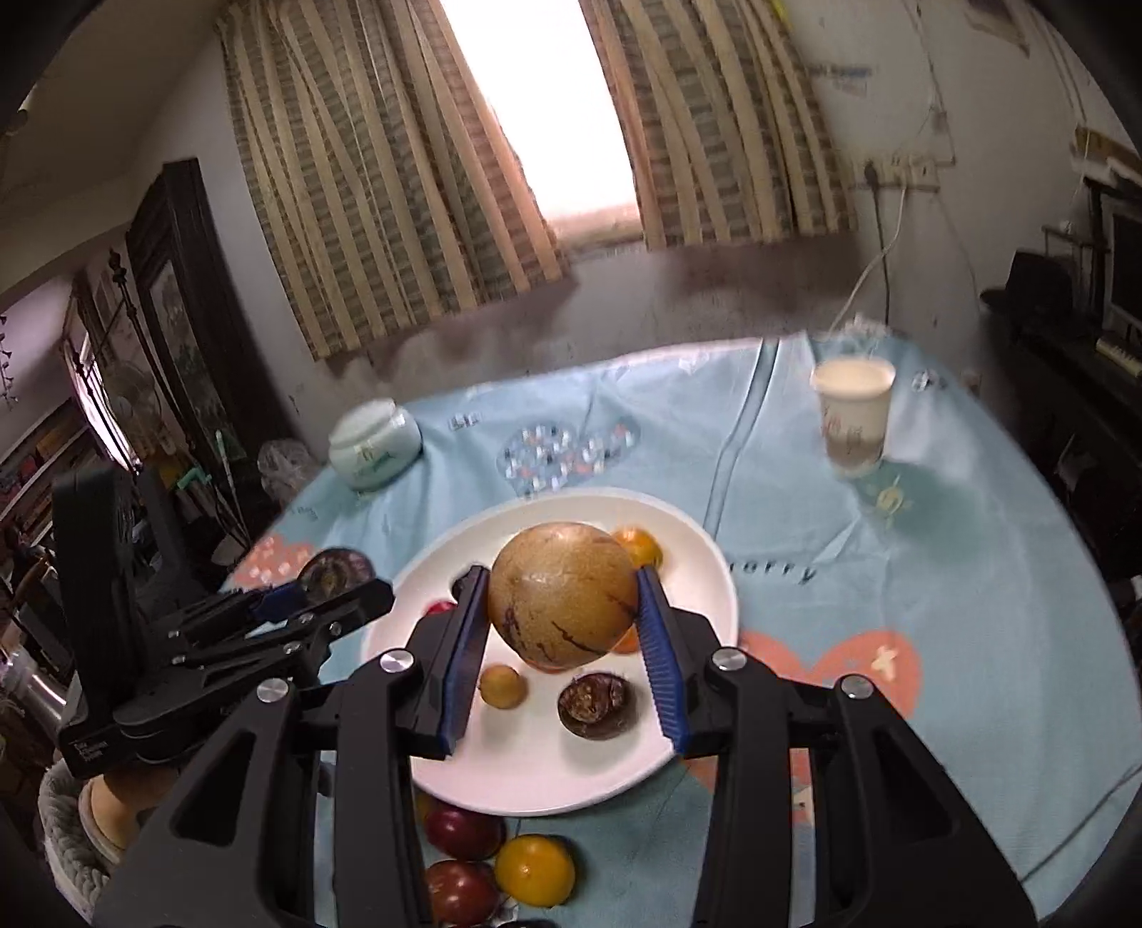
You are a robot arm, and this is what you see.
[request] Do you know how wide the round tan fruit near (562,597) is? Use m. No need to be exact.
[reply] ~0.04 m
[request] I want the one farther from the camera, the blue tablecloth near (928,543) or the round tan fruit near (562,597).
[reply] The blue tablecloth
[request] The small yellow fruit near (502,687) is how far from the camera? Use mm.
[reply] ~236 mm
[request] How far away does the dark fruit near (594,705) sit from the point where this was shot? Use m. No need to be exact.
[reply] ~0.21 m
